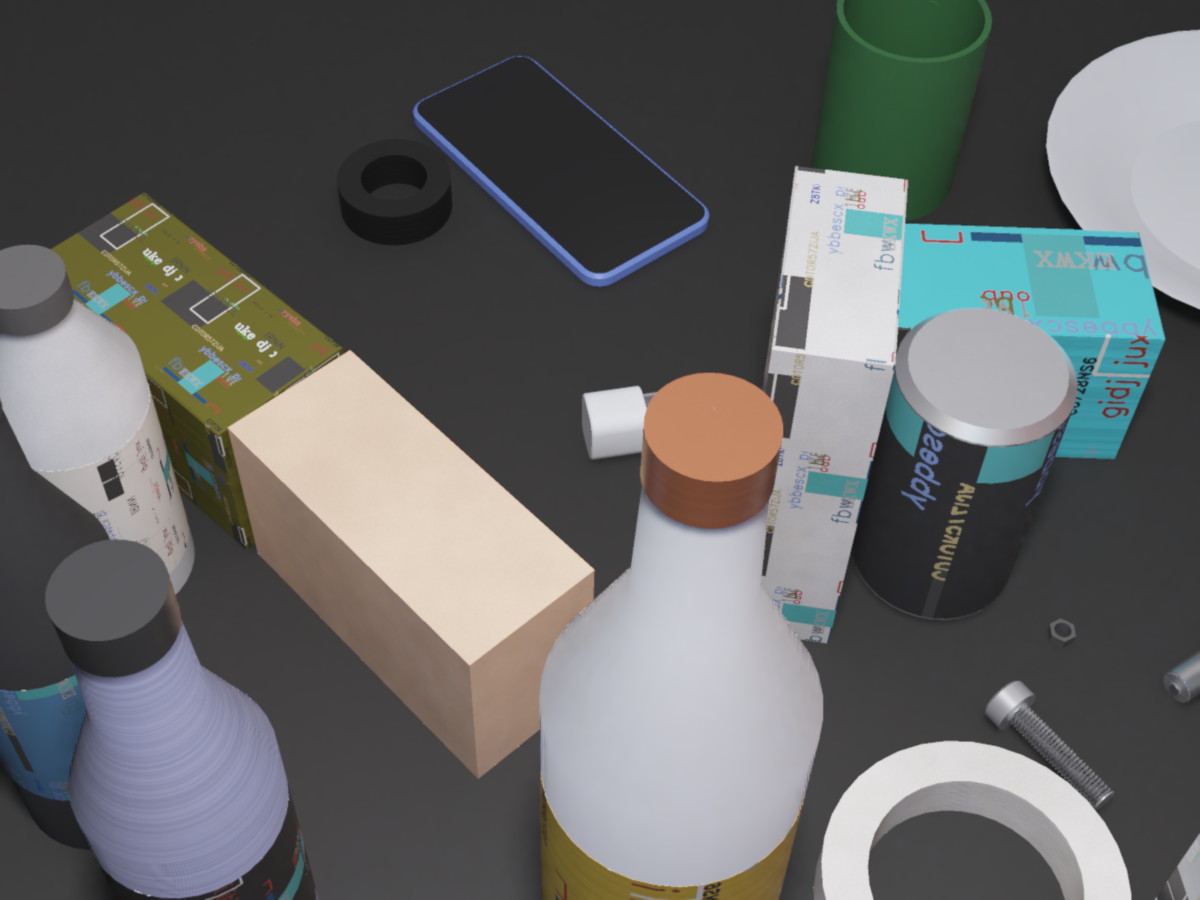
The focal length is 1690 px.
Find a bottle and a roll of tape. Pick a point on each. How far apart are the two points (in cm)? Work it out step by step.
Bottle: at (168, 745), depth ≈ 45.1 cm
Roll of tape: at (400, 213), depth ≈ 80.3 cm
Offset in the image plane ≈ 19.2 cm
Depth offset = 80.3 - 45.1 = 35.2 cm
Total distance = sqrt(offset in the image plane^2 + depth offset^2) = sqrt(19.2^2 + 35.2^2) = 40.1 cm
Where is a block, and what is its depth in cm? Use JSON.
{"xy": [410, 555], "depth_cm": 60.4}
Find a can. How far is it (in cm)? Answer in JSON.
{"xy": [961, 460], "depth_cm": 60.6}
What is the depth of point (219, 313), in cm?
68.2
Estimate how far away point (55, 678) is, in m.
0.531
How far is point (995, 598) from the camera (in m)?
0.690
